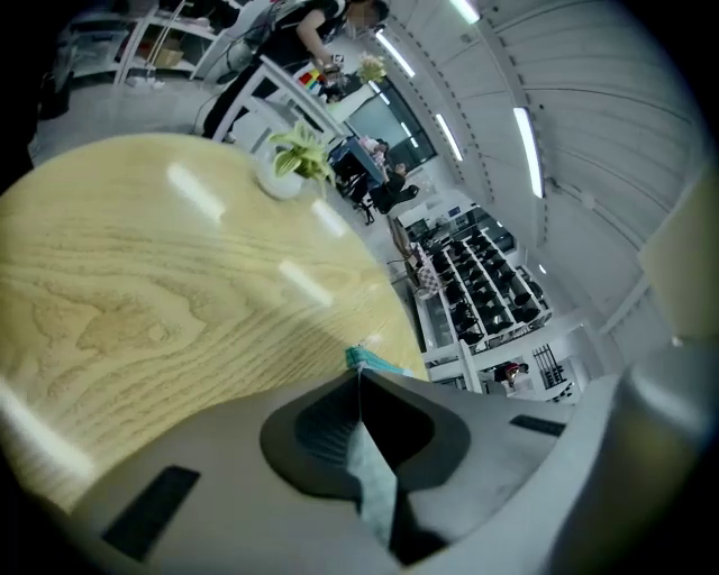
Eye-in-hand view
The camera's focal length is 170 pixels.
What's the camera depth reading for the spot at x=454, y=300?
(A) 374 centimeters (B) 265 centimeters
=> B
What distance separates the spot at x=463, y=153 from the spot at x=489, y=390?
(A) 1735 centimeters (B) 527 centimeters (C) 3148 centimeters (D) 956 centimeters
=> B
Work out how far the spot at x=462, y=257 is from the camera's viewpoint.
(A) 80 centimeters (B) 151 centimeters (C) 285 centimeters
=> C
Say the depth of the spot at x=489, y=390.
(A) 30 centimeters (B) 208 centimeters (C) 57 centimeters (D) 109 centimeters
=> B
At what distance from the camera does the spot at x=487, y=202 appear?
(A) 183 centimeters (B) 88 centimeters (C) 379 centimeters (D) 784 centimeters
=> C
The spot at x=463, y=153 vs the spot at x=383, y=145: is the first one farther from the camera?
(A) No (B) Yes
=> B
What depth does the camera see the spot at x=357, y=225 at?
(A) 113 centimeters (B) 412 centimeters (C) 174 centimeters (D) 268 centimeters
=> D
Can you measure the spot at x=454, y=300 to the spot at x=383, y=145?
(A) 416 centimeters (B) 293 centimeters
=> B
